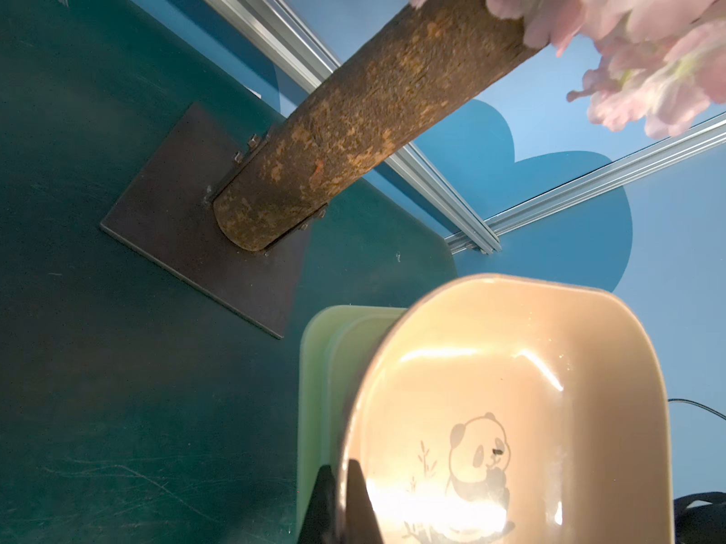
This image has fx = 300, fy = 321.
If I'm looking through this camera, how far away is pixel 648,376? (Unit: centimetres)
14.3
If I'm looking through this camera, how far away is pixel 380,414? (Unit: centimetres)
12.4
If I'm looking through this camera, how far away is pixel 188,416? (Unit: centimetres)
17.2
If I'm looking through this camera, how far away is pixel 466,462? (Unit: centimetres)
14.2
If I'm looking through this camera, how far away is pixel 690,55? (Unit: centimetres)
11.3
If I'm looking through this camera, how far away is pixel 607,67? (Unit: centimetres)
13.8
